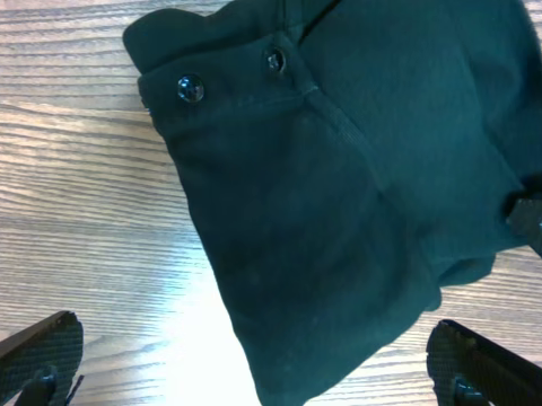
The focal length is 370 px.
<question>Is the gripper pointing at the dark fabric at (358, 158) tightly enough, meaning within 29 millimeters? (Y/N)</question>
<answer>N</answer>
